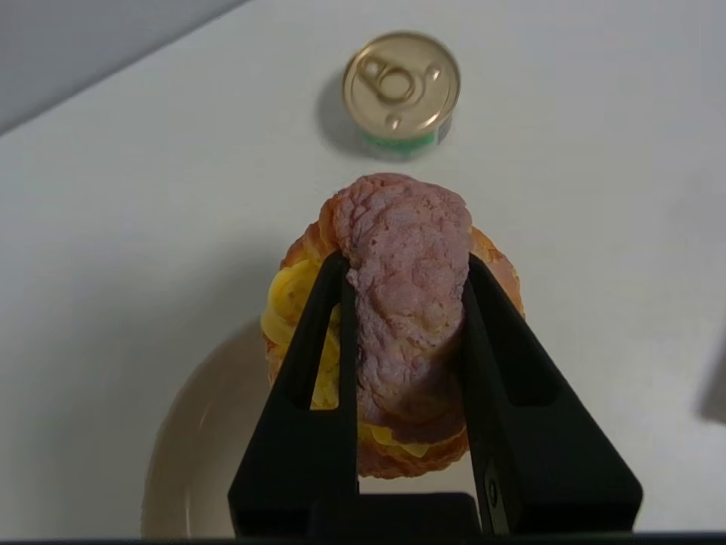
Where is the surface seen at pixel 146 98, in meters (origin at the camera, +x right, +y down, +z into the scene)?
(-0.154, -0.123, 0.341)

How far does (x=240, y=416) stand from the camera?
0.276m

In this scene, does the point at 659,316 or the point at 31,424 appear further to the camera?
the point at 31,424

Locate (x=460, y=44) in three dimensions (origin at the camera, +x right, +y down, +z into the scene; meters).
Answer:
(0.064, -0.150, 0.320)

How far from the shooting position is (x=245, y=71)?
0.337 m

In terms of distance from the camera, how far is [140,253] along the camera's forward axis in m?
0.317

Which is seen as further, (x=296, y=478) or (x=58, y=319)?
(x=58, y=319)

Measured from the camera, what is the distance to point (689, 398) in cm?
25.9

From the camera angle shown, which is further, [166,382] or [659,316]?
[166,382]

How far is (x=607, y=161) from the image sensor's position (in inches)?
11.47

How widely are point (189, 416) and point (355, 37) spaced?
263mm

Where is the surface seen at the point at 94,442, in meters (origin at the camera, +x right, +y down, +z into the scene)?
(-0.164, 0.104, 0.295)

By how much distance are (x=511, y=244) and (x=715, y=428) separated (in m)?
0.141

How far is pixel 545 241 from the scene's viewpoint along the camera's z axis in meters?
0.286

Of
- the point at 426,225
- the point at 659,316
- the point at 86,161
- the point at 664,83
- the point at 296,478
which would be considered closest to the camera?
the point at 296,478

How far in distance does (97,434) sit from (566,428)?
30.4 centimetres

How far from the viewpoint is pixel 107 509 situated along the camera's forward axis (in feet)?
0.937

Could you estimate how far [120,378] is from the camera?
30.1 cm

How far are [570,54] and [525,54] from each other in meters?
0.027

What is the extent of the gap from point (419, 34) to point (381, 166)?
0.263ft

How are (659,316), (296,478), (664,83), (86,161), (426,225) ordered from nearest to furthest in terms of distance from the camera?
(296,478) → (426,225) → (659,316) → (664,83) → (86,161)

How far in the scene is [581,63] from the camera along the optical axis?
1.005 ft

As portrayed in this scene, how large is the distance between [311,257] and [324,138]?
0.686ft
